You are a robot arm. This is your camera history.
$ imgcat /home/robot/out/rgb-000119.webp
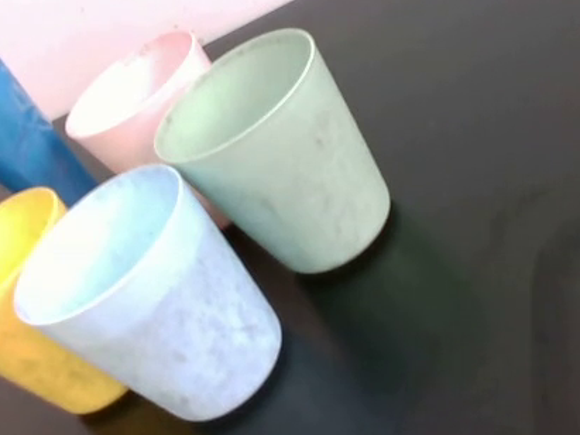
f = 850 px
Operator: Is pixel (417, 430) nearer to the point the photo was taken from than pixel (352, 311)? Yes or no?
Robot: Yes
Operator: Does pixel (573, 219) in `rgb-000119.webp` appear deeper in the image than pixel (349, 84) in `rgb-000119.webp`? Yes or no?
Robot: No
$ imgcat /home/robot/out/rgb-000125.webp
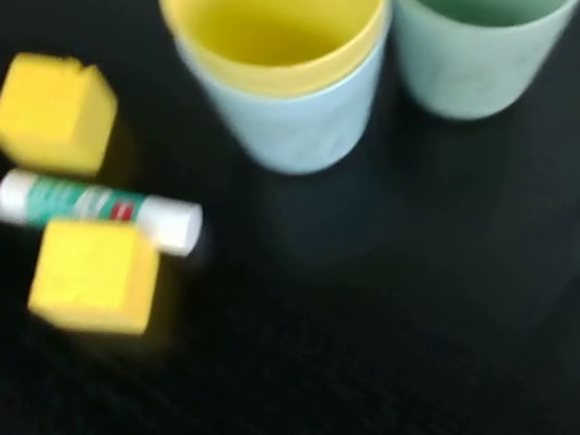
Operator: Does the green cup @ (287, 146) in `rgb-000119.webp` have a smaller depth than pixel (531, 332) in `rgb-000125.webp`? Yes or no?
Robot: Yes
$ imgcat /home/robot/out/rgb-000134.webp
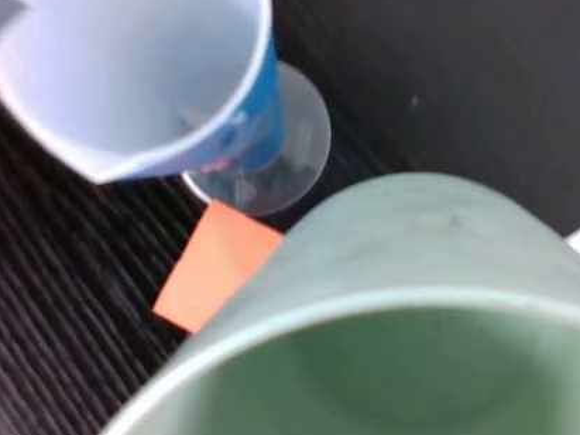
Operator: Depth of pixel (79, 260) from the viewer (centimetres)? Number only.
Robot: 28.0
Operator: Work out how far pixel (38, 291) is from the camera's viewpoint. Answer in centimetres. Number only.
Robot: 28.2
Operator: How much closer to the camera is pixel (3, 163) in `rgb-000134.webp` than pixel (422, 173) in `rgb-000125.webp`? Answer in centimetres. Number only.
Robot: 8.8
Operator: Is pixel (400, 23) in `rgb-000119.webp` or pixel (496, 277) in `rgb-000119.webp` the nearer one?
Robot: pixel (496, 277) in `rgb-000119.webp`
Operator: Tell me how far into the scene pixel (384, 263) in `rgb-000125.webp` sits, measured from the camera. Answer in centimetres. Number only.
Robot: 36.0
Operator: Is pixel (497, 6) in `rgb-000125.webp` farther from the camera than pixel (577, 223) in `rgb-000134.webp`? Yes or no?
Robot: Yes
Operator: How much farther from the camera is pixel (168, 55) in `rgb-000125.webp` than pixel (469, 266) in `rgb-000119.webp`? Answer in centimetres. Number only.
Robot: 11.2
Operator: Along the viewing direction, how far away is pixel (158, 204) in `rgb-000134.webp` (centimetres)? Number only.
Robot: 27.7
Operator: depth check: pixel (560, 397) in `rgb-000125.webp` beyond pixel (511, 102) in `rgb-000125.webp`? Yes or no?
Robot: No
